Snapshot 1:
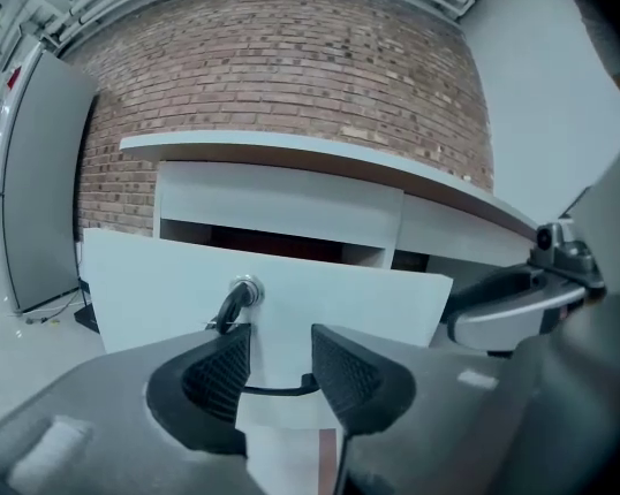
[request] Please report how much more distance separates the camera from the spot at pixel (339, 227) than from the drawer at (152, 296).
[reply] I'd say 10.1 centimeters.
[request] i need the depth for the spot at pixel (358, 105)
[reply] Depth: 67.1 centimeters.
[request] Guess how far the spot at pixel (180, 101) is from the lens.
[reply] Approximately 56.1 centimeters.
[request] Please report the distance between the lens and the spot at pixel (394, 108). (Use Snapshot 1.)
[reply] Looks like 68.9 centimeters.
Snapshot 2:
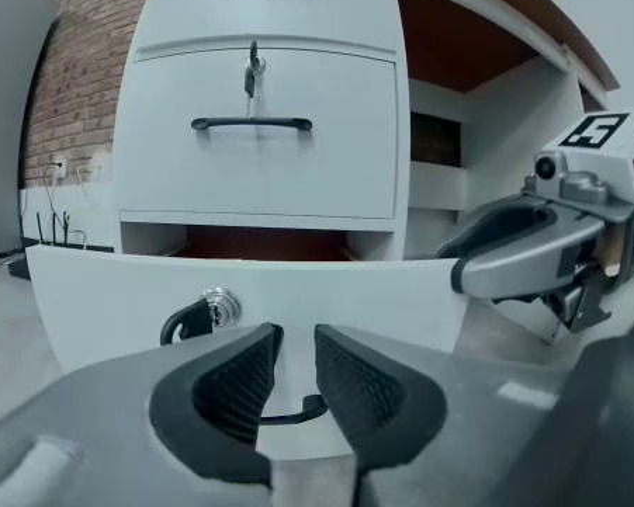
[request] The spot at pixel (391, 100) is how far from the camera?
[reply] About 18.4 centimeters from the camera.
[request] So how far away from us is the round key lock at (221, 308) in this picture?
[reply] Roughly 11.1 centimeters.
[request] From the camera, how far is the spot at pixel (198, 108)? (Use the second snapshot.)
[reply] It's roughly 16.1 centimeters from the lens.
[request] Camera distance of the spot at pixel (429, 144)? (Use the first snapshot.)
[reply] 74.1 centimeters.
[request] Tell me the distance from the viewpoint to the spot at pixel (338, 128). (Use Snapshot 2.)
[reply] Around 18.6 centimeters.
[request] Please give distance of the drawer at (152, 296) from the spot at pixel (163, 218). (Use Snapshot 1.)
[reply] Around 12.5 centimeters, point to point.
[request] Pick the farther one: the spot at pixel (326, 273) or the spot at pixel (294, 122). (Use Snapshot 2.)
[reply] It's the spot at pixel (294, 122).
